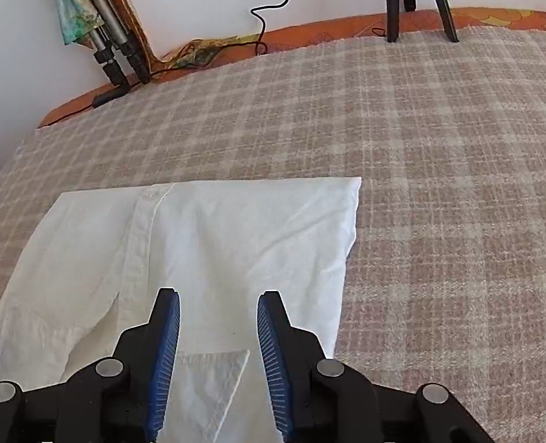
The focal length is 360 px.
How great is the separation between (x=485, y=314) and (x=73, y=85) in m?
0.711

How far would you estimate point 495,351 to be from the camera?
15.5 cm

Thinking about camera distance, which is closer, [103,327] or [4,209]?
[103,327]

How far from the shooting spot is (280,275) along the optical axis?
0.206 m

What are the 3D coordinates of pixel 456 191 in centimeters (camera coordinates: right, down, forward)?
(12.6, -1.9, 22.0)

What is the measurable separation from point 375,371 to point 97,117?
494 millimetres

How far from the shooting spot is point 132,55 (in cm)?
44.7

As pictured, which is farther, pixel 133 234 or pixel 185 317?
pixel 133 234

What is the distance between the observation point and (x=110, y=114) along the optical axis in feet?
1.505

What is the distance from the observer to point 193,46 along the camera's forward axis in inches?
18.67

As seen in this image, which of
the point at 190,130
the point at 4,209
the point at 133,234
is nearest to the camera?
the point at 133,234

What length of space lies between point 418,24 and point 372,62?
11.8 centimetres

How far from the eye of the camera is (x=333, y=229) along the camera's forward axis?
0.704 ft

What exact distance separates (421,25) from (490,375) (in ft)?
1.278

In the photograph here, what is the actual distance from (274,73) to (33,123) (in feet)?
2.064

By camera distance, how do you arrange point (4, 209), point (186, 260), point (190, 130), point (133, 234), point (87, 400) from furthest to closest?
point (4, 209), point (190, 130), point (133, 234), point (186, 260), point (87, 400)

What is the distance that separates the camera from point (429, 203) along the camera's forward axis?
222 mm

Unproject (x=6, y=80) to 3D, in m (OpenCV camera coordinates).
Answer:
(-0.554, -0.303, 0.560)

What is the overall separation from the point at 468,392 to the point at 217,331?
144 millimetres

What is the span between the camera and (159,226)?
0.255 meters

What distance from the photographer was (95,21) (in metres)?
0.390

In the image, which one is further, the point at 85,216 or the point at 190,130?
the point at 190,130

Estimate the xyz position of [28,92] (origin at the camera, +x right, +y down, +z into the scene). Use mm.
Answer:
(-505, -276, 587)
